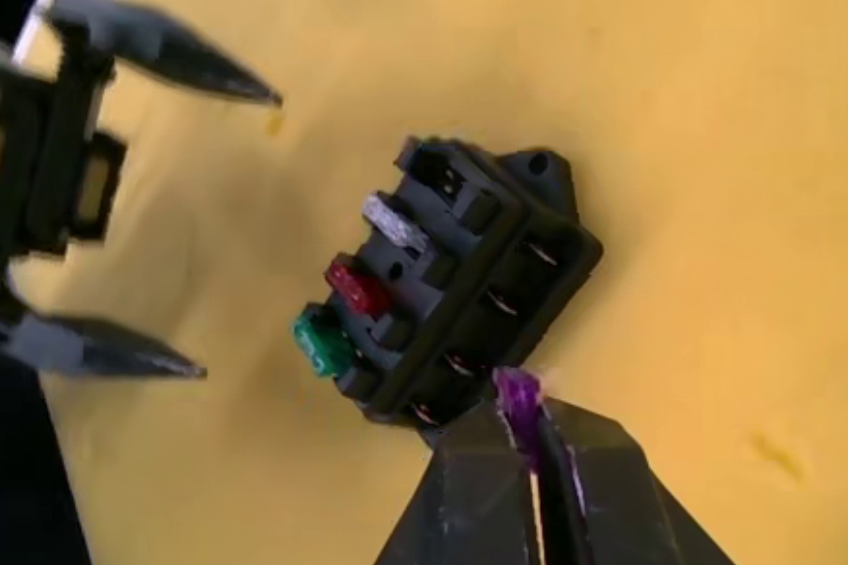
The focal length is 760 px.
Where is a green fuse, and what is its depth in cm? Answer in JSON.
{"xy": [324, 343], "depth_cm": 18.7}
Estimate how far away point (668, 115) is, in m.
0.172
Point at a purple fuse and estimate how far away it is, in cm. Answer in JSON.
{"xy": [517, 386], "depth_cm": 9.6}
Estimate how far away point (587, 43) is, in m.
0.192
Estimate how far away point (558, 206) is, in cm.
17.8
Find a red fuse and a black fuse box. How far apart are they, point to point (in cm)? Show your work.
Red fuse: pixel (366, 298), depth ~ 17.9 cm
Black fuse box: pixel (479, 252), depth ~ 16.6 cm
Difference in the image plane ~ 2.8 cm
Depth difference = 17.9 - 16.6 = 1.3 cm
Total distance = sqrt(difference in the image plane**2 + depth difference**2) = sqrt(2.8**2 + 1.3**2) = 3.1 cm
